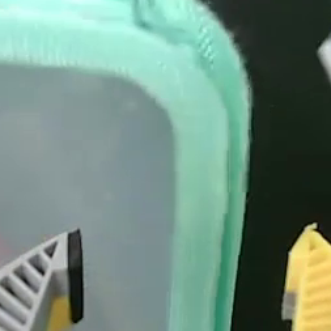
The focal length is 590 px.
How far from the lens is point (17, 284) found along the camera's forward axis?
108 mm

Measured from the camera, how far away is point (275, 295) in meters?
0.327

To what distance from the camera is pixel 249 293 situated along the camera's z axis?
327 mm

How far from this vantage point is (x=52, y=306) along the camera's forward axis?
0.367 feet

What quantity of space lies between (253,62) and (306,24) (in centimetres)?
8.4

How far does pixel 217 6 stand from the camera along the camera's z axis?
55.3 centimetres

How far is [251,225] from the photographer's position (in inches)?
14.25

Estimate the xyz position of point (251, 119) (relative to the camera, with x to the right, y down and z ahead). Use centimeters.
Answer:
(6.2, -3.3, 43.6)

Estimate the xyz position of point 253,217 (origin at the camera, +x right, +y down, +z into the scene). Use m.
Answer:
(0.052, 0.031, 0.367)

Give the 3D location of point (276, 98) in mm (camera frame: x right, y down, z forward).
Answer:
(83, -50, 455)

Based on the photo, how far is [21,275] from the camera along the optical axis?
0.115 m

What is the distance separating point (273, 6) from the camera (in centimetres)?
55.8

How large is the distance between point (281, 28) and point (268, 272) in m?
0.267

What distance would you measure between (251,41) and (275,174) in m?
0.162

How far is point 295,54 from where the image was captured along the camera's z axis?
50.1 cm
